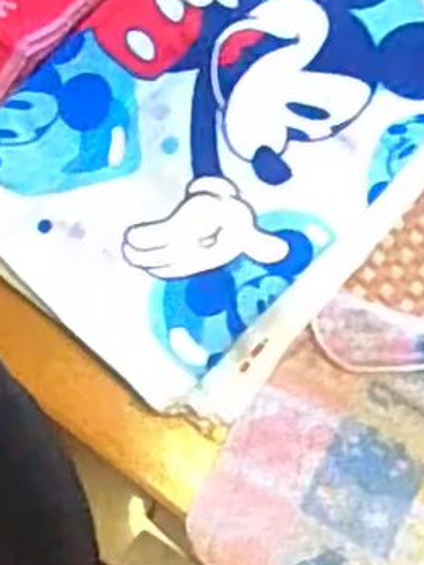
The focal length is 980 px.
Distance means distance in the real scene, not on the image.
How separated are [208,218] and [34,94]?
0.128 metres

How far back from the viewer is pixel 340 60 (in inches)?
24.72

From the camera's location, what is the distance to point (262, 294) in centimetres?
58.6

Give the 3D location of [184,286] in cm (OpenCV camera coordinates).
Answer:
(-1.7, 0.2, 59.4)

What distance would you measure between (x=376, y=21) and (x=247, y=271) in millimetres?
183

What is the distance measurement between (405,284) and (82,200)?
21.2 centimetres

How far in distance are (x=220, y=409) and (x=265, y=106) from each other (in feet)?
0.620

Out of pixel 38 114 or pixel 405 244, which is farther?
pixel 405 244

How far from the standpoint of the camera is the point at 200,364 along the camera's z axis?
0.588 metres

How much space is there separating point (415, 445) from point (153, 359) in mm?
176

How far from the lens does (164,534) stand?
4.115 ft

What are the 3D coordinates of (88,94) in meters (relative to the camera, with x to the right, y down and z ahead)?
(-0.074, -0.113, 0.588)

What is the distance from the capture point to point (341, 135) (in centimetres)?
61.4

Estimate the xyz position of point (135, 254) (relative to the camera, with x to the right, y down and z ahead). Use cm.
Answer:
(-4.6, -1.7, 59.6)

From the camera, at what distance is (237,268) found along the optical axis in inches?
23.28

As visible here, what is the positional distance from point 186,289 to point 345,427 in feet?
0.446

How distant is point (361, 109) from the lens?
0.617 metres

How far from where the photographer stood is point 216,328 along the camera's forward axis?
0.590 meters

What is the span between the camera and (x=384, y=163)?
60.7 centimetres
